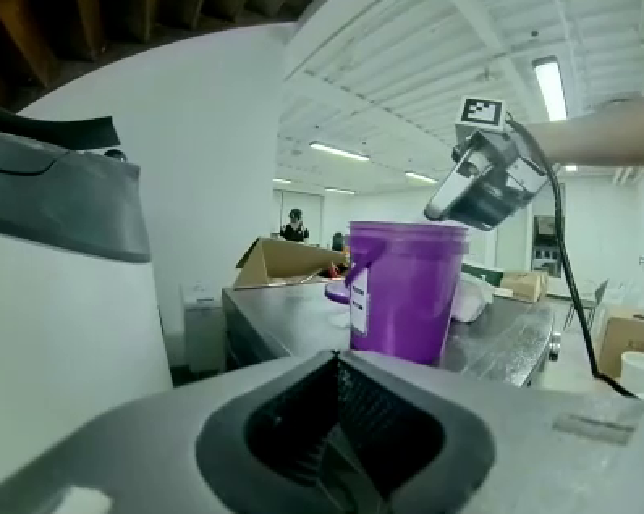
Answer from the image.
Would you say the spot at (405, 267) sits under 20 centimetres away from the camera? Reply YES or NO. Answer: NO
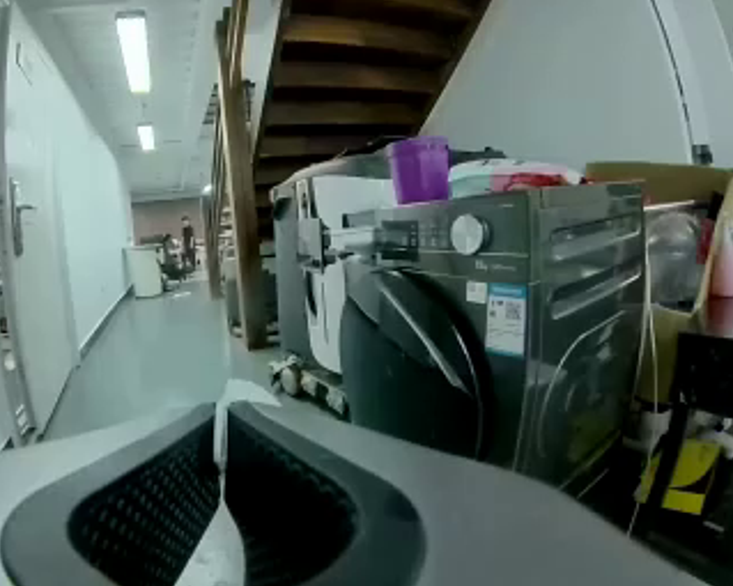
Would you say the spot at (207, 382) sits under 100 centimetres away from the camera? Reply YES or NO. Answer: NO
